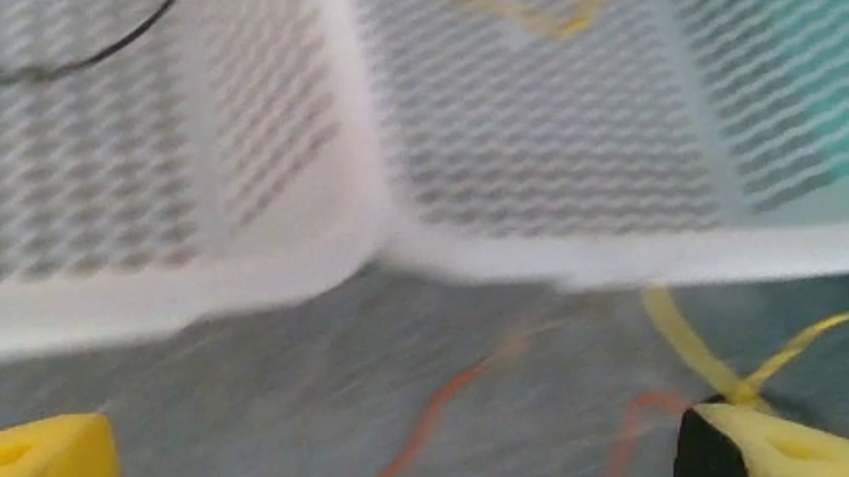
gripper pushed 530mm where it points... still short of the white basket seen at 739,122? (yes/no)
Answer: No
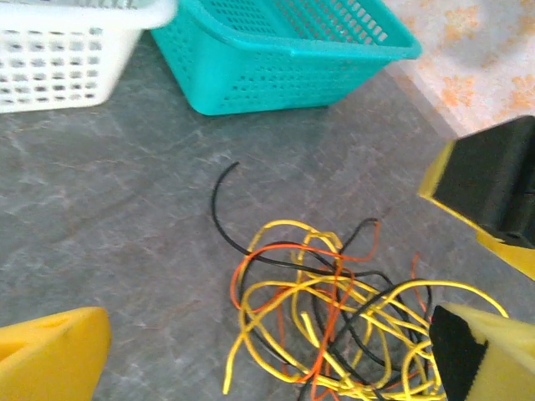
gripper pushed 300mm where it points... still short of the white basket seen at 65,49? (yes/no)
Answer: No
